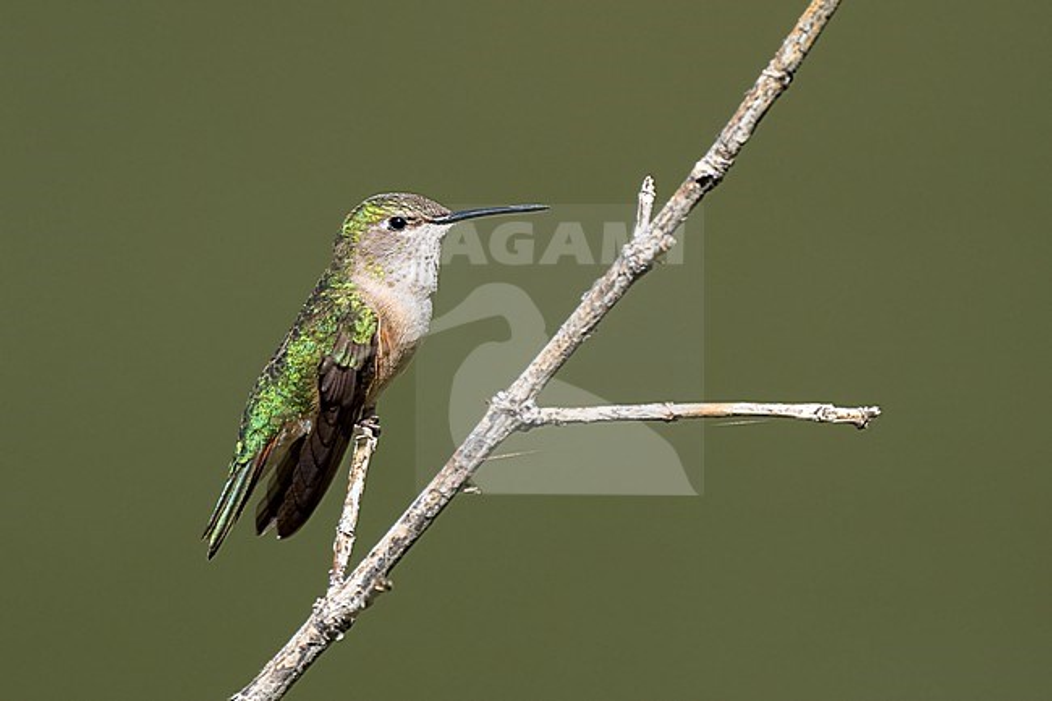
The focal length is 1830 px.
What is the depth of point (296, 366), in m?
0.335
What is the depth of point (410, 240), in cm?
33.8
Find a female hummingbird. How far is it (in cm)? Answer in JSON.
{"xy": [337, 358], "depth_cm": 33.2}
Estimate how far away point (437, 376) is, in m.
0.388
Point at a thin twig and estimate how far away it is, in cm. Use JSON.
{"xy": [695, 412], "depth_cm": 28.1}
